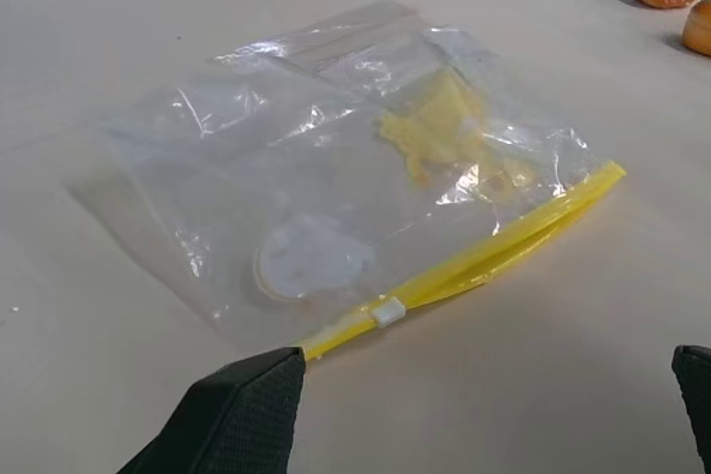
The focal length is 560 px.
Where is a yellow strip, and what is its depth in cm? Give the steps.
Pixel: (471, 267)
Edges: (460, 254), (477, 285)
Span in pixels = sqrt((477 - 460)**2 + (285 - 254)**2) = 35 px
Physical span ~ 1.5 cm
Distance = focal length * physical span / span in pixels = 560 * 1.5 / 35 = 24.0 cm
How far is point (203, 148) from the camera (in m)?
0.251
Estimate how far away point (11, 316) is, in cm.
18.5
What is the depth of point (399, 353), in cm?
19.6
